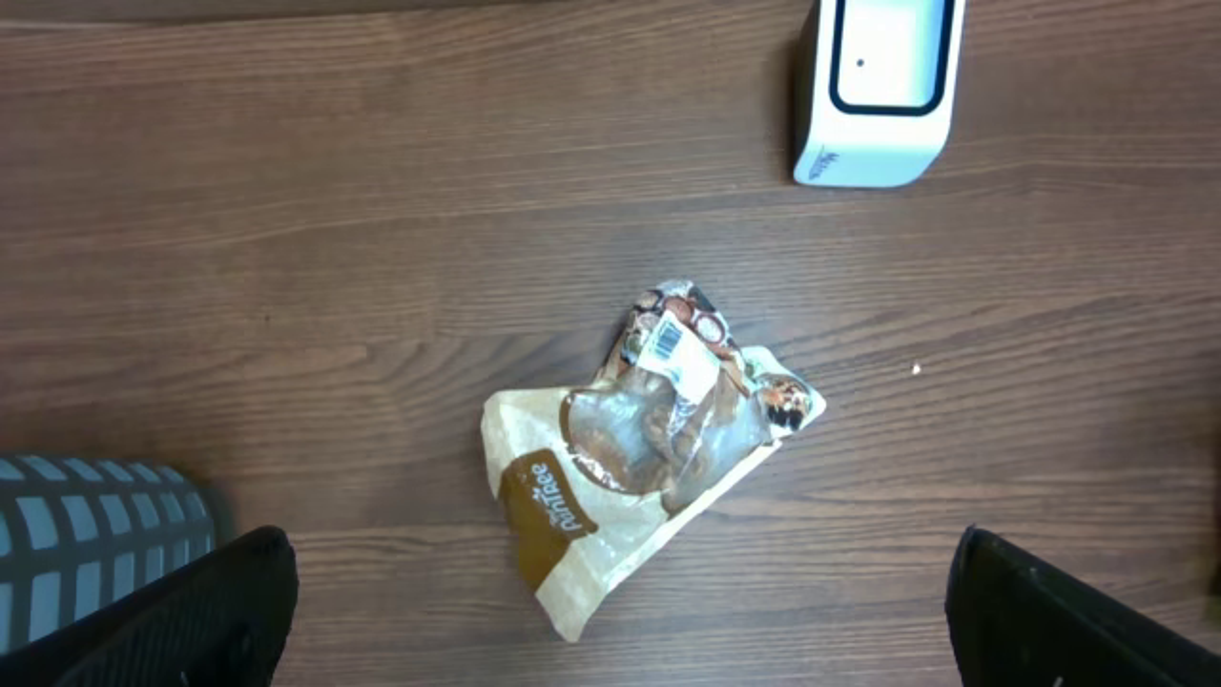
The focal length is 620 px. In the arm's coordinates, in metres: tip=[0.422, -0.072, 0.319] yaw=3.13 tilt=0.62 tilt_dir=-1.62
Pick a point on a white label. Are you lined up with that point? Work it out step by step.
White label: at (676, 355)
Spot straight below the gripper: (596, 480)
Gap right in the picture ≈ 0.047 m
Gap up in the picture ≈ 0.075 m
Picture right, in the arm's axes = (cos(yaw), sin(yaw)) = (cos(3.13), sin(3.13)) = (-1.000, 0.012)
Picture up, in the arm's axes = (-sin(yaw), cos(yaw)) = (-0.012, -1.000)
Move = gap right × picture right + gap up × picture up = 0.047 × (-1.000, 0.012) + 0.075 × (-0.012, -1.000) = (-0.048, -0.074) m
Goal = tip + move = (0.422, -0.072) + (-0.048, -0.074) = (0.374, -0.146) m
Length of the move = √((-0.048)² + (-0.074)²) = 0.088 m
Lined up (within 0.02 m)? 0.088 ≥ 0.02, so no
